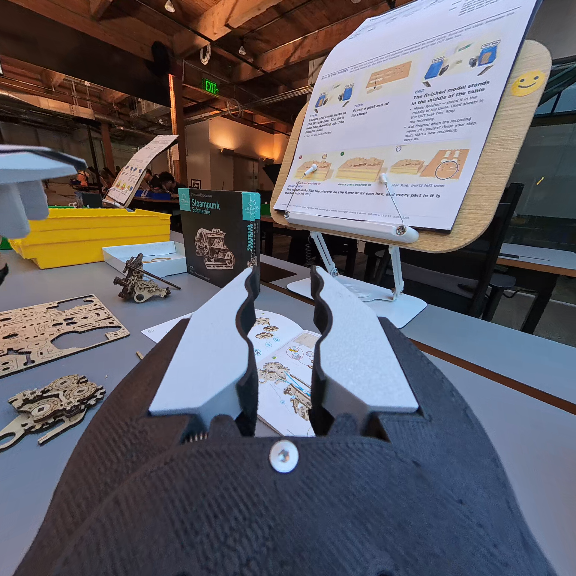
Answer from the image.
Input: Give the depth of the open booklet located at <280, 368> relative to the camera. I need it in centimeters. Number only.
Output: 24.9
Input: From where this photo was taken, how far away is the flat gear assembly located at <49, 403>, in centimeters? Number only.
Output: 18.2
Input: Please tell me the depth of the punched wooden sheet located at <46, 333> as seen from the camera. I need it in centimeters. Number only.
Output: 28.1
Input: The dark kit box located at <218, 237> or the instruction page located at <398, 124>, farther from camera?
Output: dark kit box
